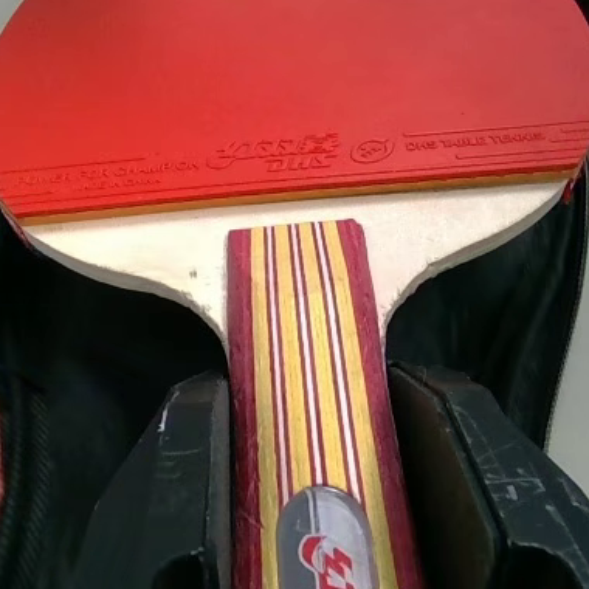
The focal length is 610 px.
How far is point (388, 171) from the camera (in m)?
0.11
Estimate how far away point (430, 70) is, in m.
0.12
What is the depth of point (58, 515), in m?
0.13
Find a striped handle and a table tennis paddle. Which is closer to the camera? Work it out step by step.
Striped handle: at (329, 583), depth ≈ 7.0 cm
Table tennis paddle: at (259, 134), depth ≈ 11.7 cm
Depths: 7.0 < 11.7
Closer to the camera: striped handle
